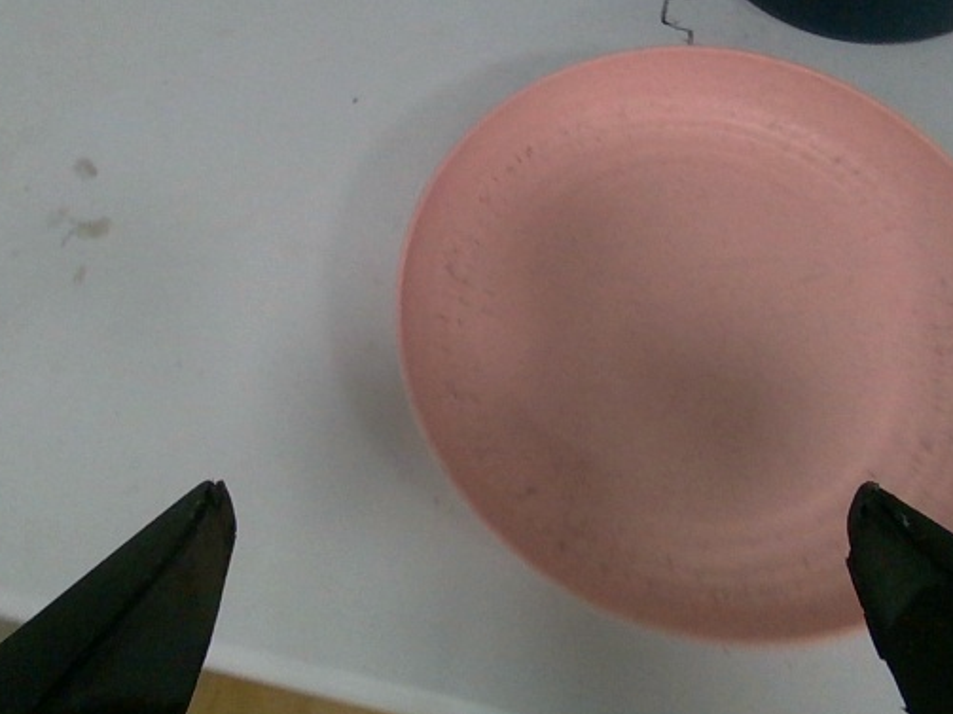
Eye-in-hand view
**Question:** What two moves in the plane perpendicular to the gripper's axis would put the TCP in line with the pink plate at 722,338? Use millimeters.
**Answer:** Move 93mm right and 77mm down.

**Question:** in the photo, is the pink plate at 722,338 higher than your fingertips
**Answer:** Yes.

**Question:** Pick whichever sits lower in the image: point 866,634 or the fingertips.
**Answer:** In the image, point 866,634 appears lower than the fingertips.

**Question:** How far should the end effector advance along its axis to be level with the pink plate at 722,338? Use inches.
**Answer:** About 6.7in along the axis.

